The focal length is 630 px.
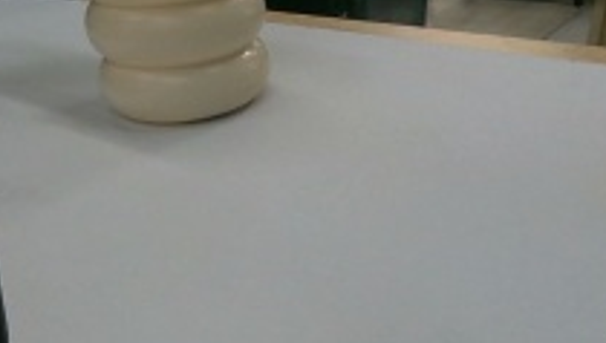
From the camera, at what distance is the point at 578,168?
0.946 feet

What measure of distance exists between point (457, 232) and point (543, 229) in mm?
33

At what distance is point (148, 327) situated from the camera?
0.205 metres

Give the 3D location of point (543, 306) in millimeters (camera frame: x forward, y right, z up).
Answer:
(208, 79, -45)

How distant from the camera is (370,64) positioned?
17.02 inches

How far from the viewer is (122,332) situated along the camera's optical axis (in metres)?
0.203

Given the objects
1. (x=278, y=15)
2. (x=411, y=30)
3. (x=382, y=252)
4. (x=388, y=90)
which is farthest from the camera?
(x=278, y=15)

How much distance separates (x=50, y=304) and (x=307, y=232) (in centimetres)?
10.2

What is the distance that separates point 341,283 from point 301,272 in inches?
0.64

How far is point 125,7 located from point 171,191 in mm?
107

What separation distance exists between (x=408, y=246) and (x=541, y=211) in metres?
0.060

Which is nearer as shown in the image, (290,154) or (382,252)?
(382,252)

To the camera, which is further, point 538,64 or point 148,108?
point 538,64

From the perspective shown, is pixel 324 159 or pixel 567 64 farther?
pixel 567 64

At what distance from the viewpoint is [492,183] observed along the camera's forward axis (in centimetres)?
28.2

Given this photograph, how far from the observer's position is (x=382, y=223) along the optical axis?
0.842ft

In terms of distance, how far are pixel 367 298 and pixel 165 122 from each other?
0.625ft

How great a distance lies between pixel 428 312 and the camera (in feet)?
0.682

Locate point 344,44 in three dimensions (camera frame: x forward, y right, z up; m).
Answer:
(0.480, 0.030, 0.093)

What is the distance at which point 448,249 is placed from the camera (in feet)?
0.786

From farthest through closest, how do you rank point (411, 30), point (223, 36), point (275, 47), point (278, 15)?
1. point (278, 15)
2. point (411, 30)
3. point (275, 47)
4. point (223, 36)

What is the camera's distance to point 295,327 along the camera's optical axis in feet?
0.666

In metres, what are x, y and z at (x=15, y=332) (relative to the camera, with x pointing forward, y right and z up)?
(0.205, -0.098, -0.055)
